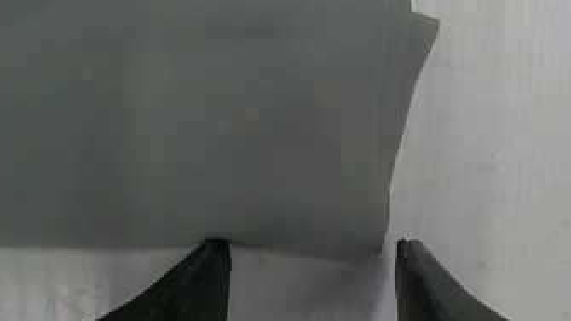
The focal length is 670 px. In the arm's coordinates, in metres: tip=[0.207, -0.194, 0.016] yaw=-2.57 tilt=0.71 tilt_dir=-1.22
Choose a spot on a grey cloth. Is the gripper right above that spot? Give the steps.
Grey cloth: pixel (96, 23)
Where the gripper would land: (310, 239)
Offset right in the image ≈ -0.045 m
Offset up in the image ≈ 0.049 m
Image right, in the arm's axes = (cos(yaw), sin(yaw)) = (cos(-2.57), sin(-2.57)) = (-0.841, -0.541)
Image up, in the arm's axes = (-sin(yaw), cos(yaw)) = (0.541, -0.841)
Move = offset right × image right + offset up × image up = -0.045 × (-0.841, -0.541) + 0.049 × (0.541, -0.841) = (0.064, -0.017) m
Target = tip + move = (0.207, -0.194) + (0.064, -0.017) = (0.271, -0.211) m
Distance to move = √(0.064² + (-0.017)²) = 0.066 m
Lined up (within 0.02 m)? 0.066 ≥ 0.02, so no
